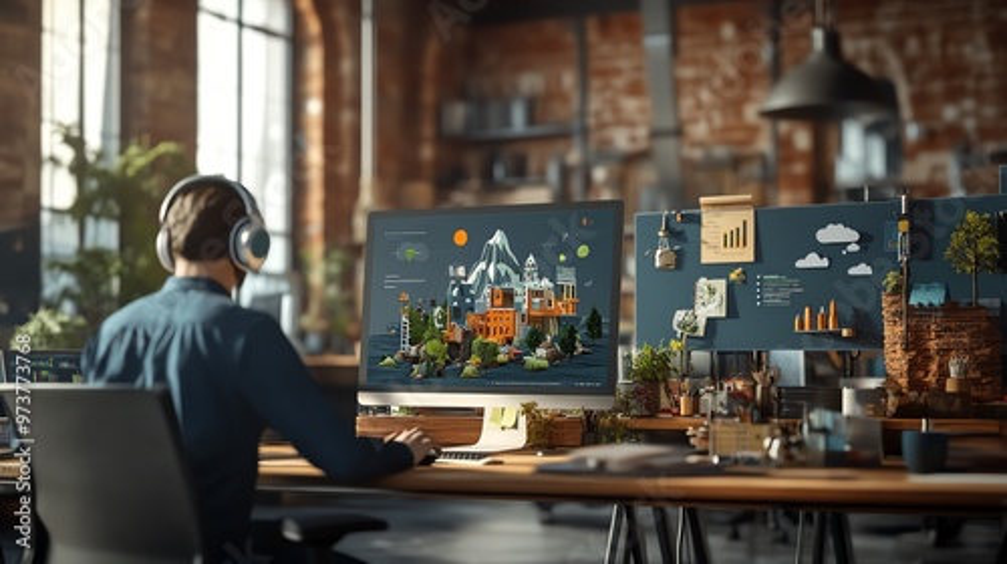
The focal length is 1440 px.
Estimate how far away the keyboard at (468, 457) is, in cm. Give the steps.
Opposite edges: (436, 456), (502, 459)
Actual size ≈ 11.4 cm
Size in the image = sqrt((502 - 436)^2 + (459 - 456)^2) = 66 px
Distance from the camera = focal length * actual size / size in the image = 1440 * 11.4 / 66 = 248.7 cm
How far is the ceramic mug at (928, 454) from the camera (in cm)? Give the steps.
Opposite edges: (902, 451), (947, 451)
Actual size ≈ 6.9 cm
Size in the image = 947 - 902 = 45 px
Distance from the camera = focal length * actual size / size in the image = 1440 * 6.9 / 45 = 220.8 cm
